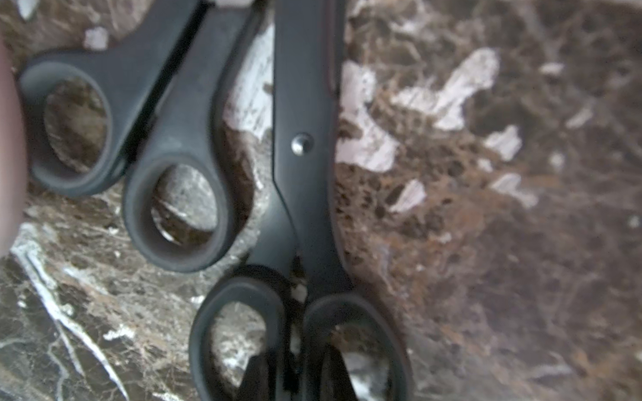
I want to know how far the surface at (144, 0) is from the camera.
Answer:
~62mm.
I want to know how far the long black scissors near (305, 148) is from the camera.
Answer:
~67mm.
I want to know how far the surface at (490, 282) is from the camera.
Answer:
~81mm.
